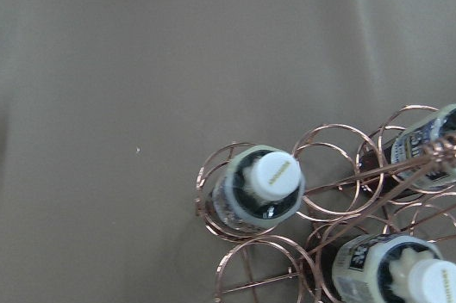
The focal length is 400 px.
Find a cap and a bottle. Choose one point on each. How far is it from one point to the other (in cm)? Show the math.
Cap: at (437, 282), depth ≈ 27.1 cm
Bottle: at (259, 192), depth ≈ 28.6 cm
Difference in the image plane ≈ 13.3 cm
Depth difference = 28.6 − 27.1 = 1.5 cm
Straight-line distance = √(difference in the image plane² + depth difference²) = √(13.3² + 1.5²) = 13.4 cm
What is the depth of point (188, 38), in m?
0.54
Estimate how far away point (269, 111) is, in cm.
51.0
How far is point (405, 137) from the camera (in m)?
0.39
